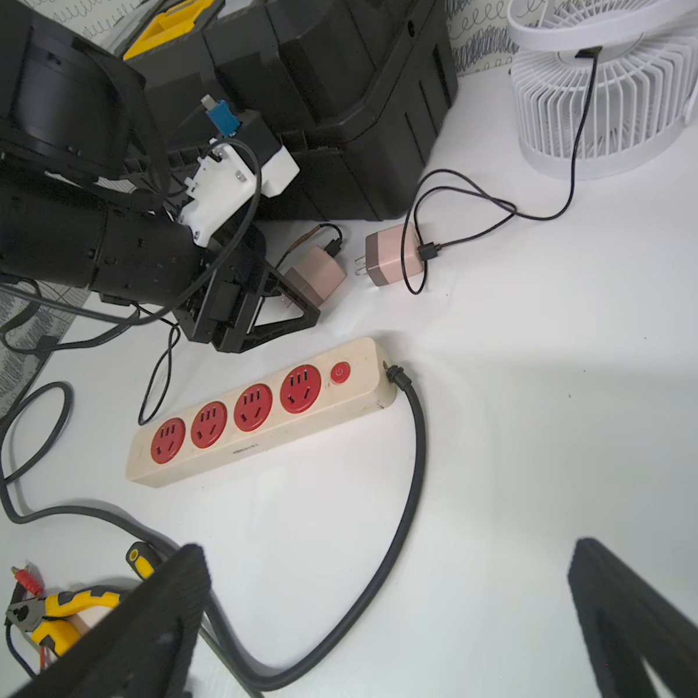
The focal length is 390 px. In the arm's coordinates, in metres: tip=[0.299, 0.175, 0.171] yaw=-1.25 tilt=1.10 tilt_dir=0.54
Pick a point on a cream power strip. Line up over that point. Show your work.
Cream power strip: pixel (338, 386)
Going straight down, the gripper lands at: (500, 600)
Offset right in the picture ≈ -0.094 m
Offset up in the picture ≈ 0.127 m
Picture right, in the arm's axes = (cos(yaw), sin(yaw)) = (cos(-1.25), sin(-1.25)) = (0.315, -0.949)
Picture up, in the arm's axes = (-sin(yaw), cos(yaw)) = (0.949, 0.315)
Move = offset right × picture right + offset up × picture up = -0.094 × (0.315, -0.949) + 0.127 × (0.949, 0.315) = (0.091, 0.129) m
Target = tip + move = (0.299, 0.175) + (0.091, 0.129) = (0.390, 0.304) m
Length of the move = √(0.091² + 0.129²) = 0.158 m
Lined up already (within 0.02 m)? 0.158 ≥ 0.02, so no
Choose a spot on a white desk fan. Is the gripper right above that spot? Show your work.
White desk fan: pixel (644, 71)
Going straight down, the gripper lands at: (500, 600)
Offset right in the picture ≈ 0.153 m
Offset up in the picture ≈ 0.281 m
Picture right, in the arm's axes = (cos(yaw), sin(yaw)) = (cos(-1.25), sin(-1.25)) = (0.315, -0.949)
Picture up, in the arm's axes = (-sin(yaw), cos(yaw)) = (0.949, 0.315)
Move = offset right × picture right + offset up × picture up = 0.153 × (0.315, -0.949) + 0.281 × (0.949, 0.315) = (0.315, -0.057) m
Target = tip + move = (0.299, 0.175) + (0.315, -0.057) = (0.614, 0.118) m
Length of the move = √(0.315² + (-0.057)²) = 0.320 m
Lined up (within 0.02 m)? 0.320 ≥ 0.02, so no
